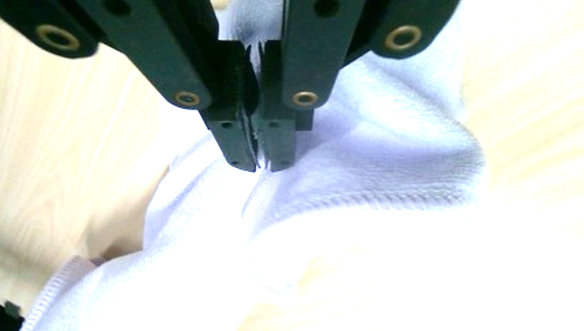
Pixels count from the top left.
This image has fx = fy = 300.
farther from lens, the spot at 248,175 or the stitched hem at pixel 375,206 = the spot at 248,175
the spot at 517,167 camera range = 13.5 cm
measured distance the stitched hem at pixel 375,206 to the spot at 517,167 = 9.0 cm
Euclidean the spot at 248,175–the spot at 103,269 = 13.1 cm
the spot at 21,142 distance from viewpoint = 21.0 cm
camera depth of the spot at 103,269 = 19.3 cm
